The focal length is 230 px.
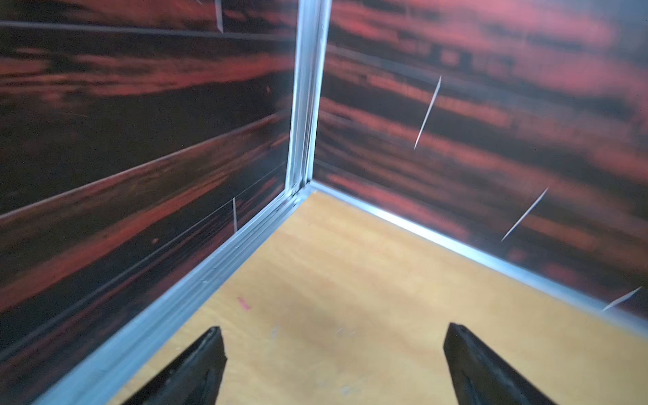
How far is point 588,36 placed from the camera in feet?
0.933

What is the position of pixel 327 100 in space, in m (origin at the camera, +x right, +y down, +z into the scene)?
(0.008, -0.193, 0.471)

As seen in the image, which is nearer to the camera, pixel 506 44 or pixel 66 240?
pixel 66 240

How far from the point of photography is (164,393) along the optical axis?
0.063 m

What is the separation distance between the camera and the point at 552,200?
0.380 m

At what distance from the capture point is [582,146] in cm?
33.2

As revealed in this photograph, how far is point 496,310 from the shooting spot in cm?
37.0

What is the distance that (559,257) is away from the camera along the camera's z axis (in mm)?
413

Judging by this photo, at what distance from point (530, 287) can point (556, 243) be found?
9.0cm

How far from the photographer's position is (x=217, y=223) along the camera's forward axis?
0.396 metres

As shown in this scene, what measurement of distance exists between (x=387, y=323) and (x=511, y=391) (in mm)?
291

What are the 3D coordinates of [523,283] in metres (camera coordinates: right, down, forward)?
(0.386, 0.146, 0.430)

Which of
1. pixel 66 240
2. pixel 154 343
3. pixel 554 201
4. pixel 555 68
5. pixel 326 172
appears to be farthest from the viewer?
pixel 326 172

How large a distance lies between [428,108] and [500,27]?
128 millimetres

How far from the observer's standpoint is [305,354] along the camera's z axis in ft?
0.918

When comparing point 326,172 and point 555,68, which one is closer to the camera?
point 555,68

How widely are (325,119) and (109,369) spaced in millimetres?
475

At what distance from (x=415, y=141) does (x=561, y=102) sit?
0.202 metres

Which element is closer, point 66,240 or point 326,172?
point 66,240

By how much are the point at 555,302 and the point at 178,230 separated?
649 millimetres

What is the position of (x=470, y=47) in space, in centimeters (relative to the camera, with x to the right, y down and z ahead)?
(21.8, -21.6, 33.8)

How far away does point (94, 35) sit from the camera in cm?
18.9

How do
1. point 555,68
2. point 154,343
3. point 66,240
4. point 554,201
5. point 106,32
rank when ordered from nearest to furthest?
point 106,32 → point 66,240 → point 154,343 → point 555,68 → point 554,201
